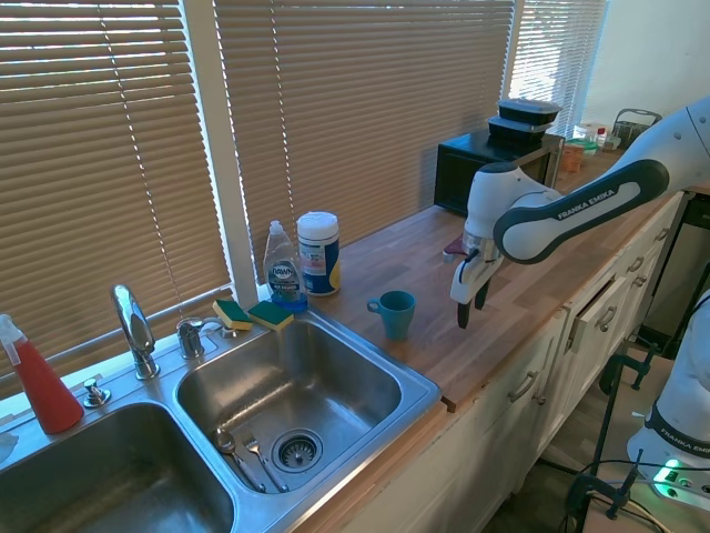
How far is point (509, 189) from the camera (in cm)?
79.9
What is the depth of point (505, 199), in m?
0.81
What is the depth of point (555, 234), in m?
0.70
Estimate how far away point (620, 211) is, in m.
0.66
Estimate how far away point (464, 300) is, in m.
0.87
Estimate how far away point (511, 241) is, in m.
0.73
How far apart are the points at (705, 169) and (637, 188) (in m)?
0.09
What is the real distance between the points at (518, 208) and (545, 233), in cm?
6.6
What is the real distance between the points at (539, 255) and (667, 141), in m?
0.23
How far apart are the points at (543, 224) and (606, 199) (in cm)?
9.3
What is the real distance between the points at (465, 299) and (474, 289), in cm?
3.7
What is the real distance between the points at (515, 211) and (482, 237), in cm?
12.5
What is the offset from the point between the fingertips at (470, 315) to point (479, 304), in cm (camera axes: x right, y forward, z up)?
2.6, 2.1, 2.3
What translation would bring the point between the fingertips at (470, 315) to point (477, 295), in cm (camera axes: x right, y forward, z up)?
1.9, 1.4, 4.4
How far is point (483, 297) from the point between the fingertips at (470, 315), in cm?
5.1
